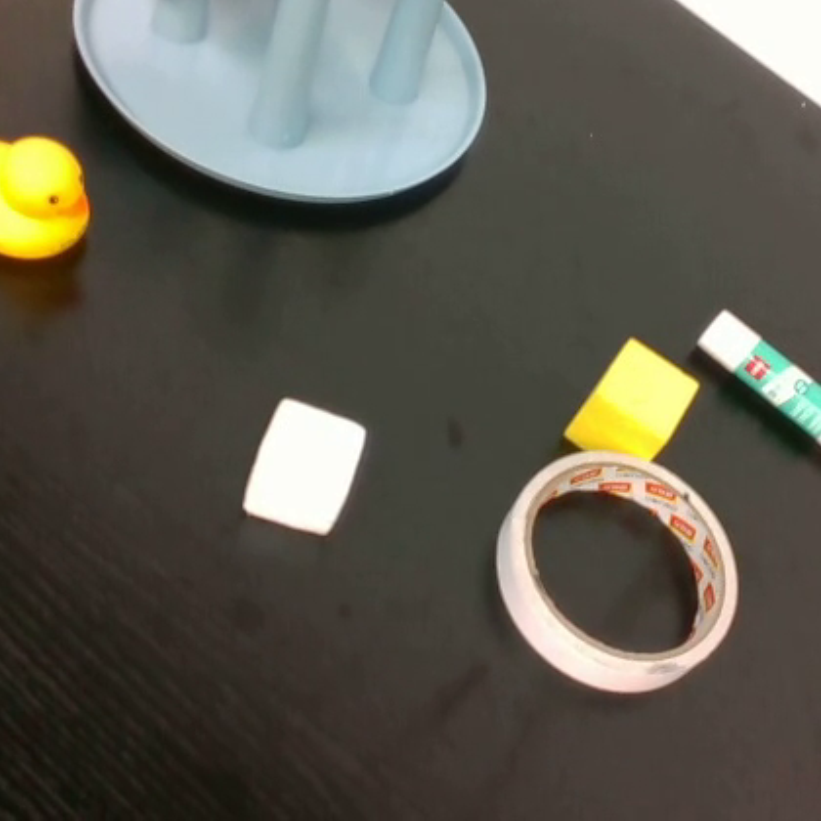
**Question:** In the camera's image, would moving the tape roll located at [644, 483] straight to the right head it toward the yellow rubber duck?
(A) no
(B) yes
**Answer:** A

**Question:** To push the yellow rubber duck away from the tape roll, should I put my hand on the right or left side of the yellow rubber duck, as seen from the camera?
(A) left
(B) right
**Answer:** B

**Question:** Taking the top-left corner as the origin, which would have the minimum y pixel coordinate, the yellow rubber duck or the tape roll?
(A) the tape roll
(B) the yellow rubber duck
**Answer:** B

**Question:** Does the tape roll need a bigger clear spot on the shelf than the yellow cube located at [638, 401] before the robot sets it down?
(A) no
(B) yes
**Answer:** B

**Question:** To slide the yellow cube located at [638, 401] away from the centre of the photo, which side of it should you push on, right or left?
(A) left
(B) right
**Answer:** A

**Question:** In a top-to-bottom list of what's in the photo, would the yellow rubber duck be placed ahead of the tape roll?
(A) yes
(B) no
**Answer:** A

